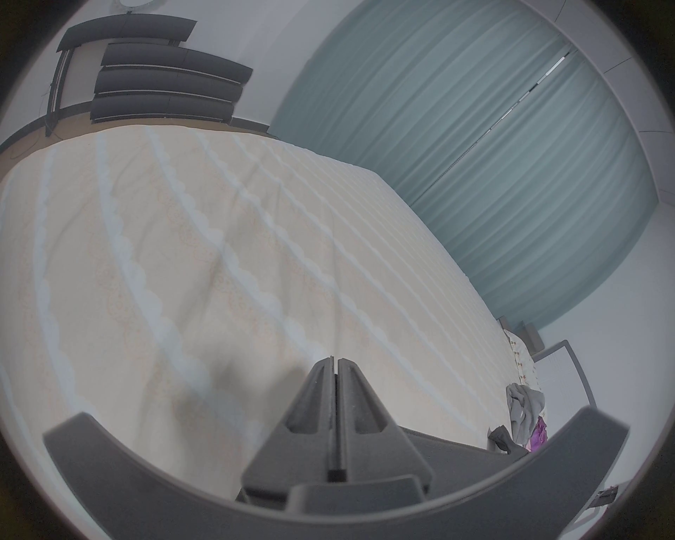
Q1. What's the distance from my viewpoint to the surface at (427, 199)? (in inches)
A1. About 48.6 in.

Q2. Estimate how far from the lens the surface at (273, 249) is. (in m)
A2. About 0.186 m.

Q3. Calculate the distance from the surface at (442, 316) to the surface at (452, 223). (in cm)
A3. About 114.7 cm.

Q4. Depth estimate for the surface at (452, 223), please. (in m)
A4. About 1.208 m.

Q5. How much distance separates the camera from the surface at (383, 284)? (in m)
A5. About 0.281 m.

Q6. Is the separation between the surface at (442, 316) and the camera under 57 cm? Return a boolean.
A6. True

